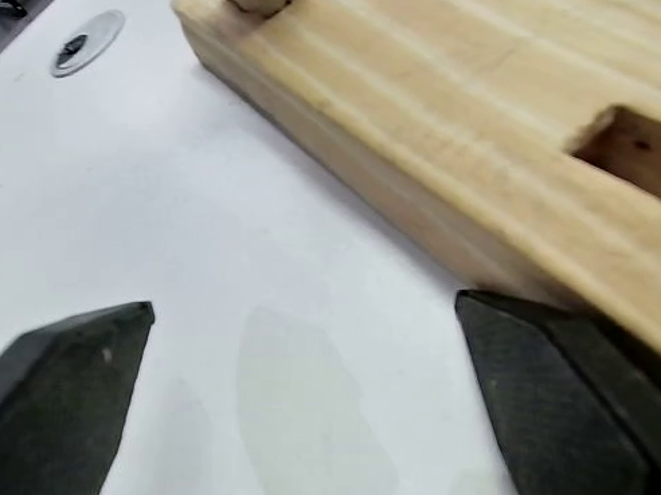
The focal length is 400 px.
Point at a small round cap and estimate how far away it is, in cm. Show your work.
Position in the image: (87, 44)
Endpoints: (55, 75), (119, 11)
Span in the image = √((119 - 55)² + (75 - 11)²) = 91 px
Physical span ≈ 6.3 cm
Distance = focal length × physical span / span in the image = 400 × 6.3 / 91 = 27.7 cm
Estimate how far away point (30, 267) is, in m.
0.18
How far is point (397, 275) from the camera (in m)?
0.11
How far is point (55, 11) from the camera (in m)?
0.33
